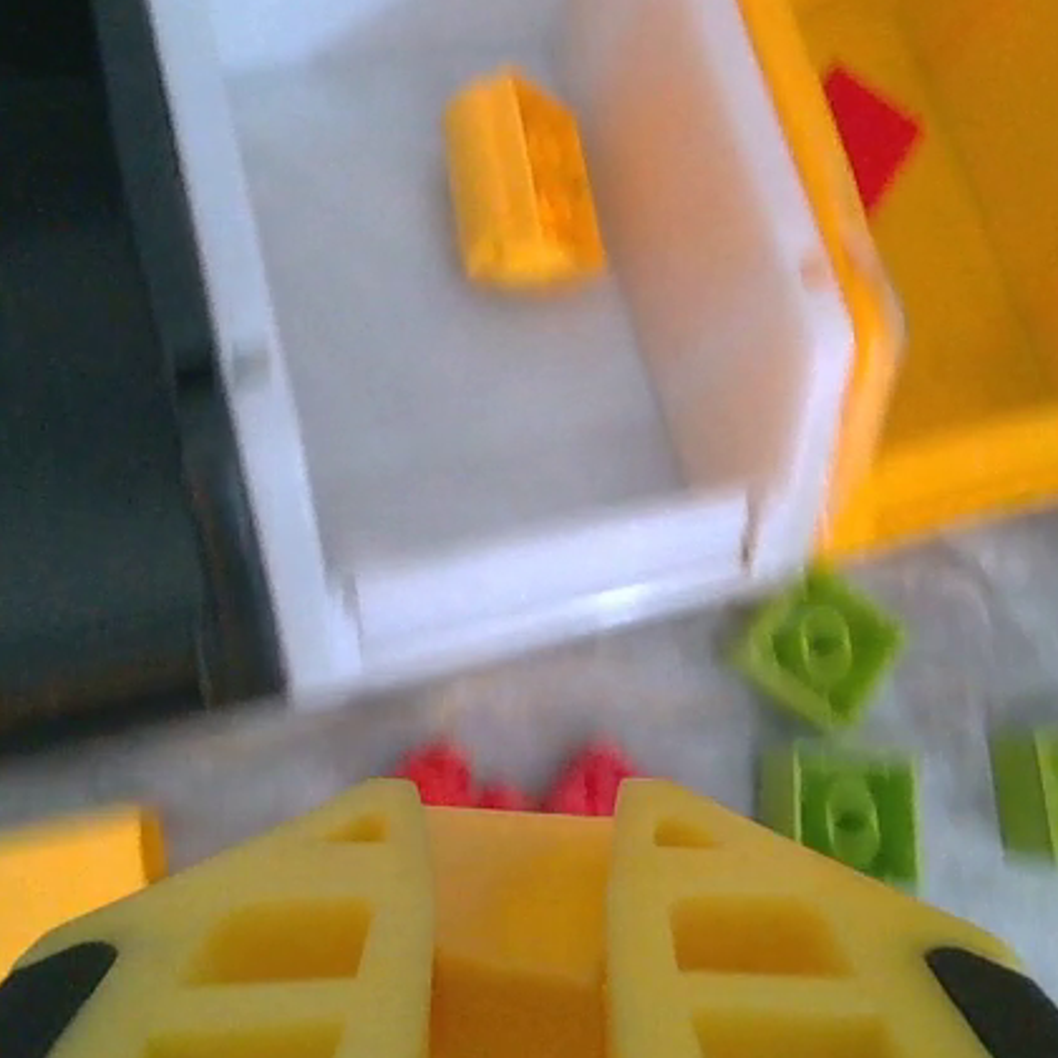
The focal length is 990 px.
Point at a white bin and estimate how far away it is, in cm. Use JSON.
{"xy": [487, 474], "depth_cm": 25.4}
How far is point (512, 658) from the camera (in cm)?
24.6
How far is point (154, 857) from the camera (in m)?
0.207
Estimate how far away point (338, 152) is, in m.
0.268
